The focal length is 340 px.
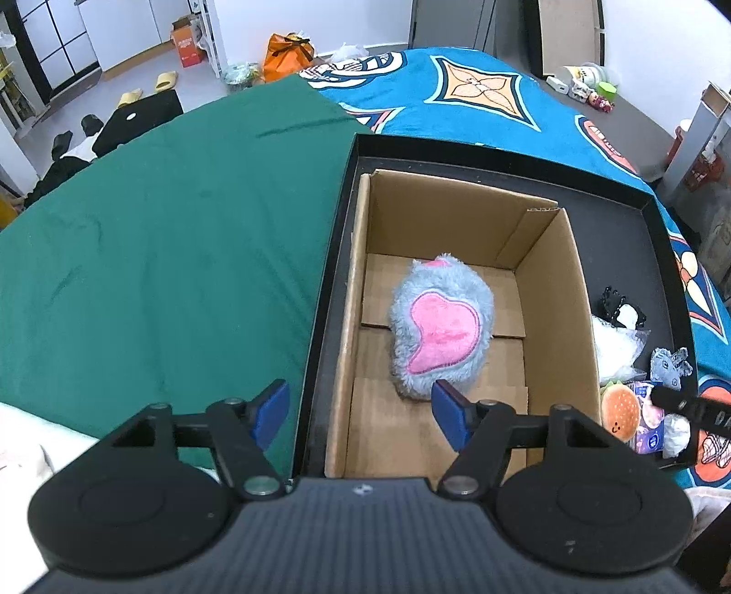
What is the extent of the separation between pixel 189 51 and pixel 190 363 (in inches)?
75.10

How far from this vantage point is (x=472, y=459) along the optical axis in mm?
70

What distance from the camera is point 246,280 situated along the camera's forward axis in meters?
0.297

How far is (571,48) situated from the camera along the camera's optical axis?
0.533 metres

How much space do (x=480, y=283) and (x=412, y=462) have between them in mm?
128

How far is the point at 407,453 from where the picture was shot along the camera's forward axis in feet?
0.715

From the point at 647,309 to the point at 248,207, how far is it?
0.453 meters

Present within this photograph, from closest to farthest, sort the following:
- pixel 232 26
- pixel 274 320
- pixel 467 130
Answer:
1. pixel 274 320
2. pixel 467 130
3. pixel 232 26

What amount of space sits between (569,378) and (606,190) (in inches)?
11.66

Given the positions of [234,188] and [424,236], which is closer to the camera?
[424,236]

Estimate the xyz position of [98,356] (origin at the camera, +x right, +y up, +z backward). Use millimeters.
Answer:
(-262, -51, -262)

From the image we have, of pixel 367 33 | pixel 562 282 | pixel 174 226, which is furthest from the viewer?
pixel 367 33

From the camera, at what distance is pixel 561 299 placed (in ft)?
0.662

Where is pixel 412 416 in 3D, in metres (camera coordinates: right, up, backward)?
(0.035, -0.078, -0.228)

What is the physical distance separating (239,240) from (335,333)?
0.144 m

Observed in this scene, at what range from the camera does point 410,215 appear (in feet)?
0.799

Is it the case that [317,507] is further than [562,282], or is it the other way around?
[562,282]

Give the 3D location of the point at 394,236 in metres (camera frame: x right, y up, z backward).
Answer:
(0.026, 0.054, -0.266)

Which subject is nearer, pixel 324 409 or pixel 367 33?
pixel 324 409

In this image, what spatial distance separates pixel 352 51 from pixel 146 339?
131.0cm

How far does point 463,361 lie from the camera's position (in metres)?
0.188

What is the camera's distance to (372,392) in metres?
0.235

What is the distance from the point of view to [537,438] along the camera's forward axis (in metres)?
0.086
